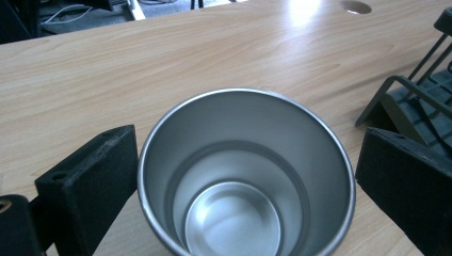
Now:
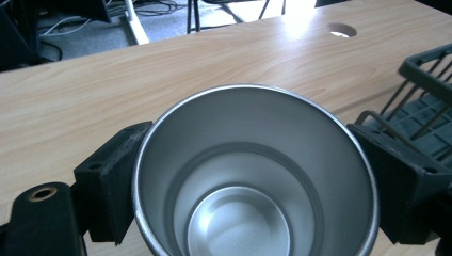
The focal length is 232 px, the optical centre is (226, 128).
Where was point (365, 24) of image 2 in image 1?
[379, 1]
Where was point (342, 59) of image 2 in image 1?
[357, 35]
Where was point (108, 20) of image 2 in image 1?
[110, 8]
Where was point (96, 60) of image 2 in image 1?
[98, 33]
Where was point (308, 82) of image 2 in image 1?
[322, 57]
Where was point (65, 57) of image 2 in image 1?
hidden
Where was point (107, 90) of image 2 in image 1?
[109, 62]
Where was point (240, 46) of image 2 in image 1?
[249, 21]
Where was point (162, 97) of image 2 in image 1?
[167, 70]
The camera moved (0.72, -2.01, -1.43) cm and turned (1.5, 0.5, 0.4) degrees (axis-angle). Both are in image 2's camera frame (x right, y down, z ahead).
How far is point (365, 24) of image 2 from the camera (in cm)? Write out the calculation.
Match in image 1: (379, 1)
Lens distortion: small
Without the rotation = (379, 1) rotated by (-1.5, -0.5, -0.4) degrees = (373, 8)
Parallax in y = 8 - 24 = -16 px
Pixels from centre = 8 - 128 = -120 px
Depth = (focal length * move down - pixels from centre * move ahead) / parallax = (232 * (-2.01) - (-120) * (-1.43)) / (-16) = (-466.32 - 171.6) / (-16) = -637.92 / (-16) = 39.9 cm
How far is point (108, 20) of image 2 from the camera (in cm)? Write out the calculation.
Match in image 1: (110, 8)
Lens distortion: small
Without the rotation = (110, 8) rotated by (-1.5, -0.5, -0.4) degrees = (108, 16)
Parallax in y = 16 - 20 = -4 px, too small to triangulate
Depth by eye ~ 133.2 cm
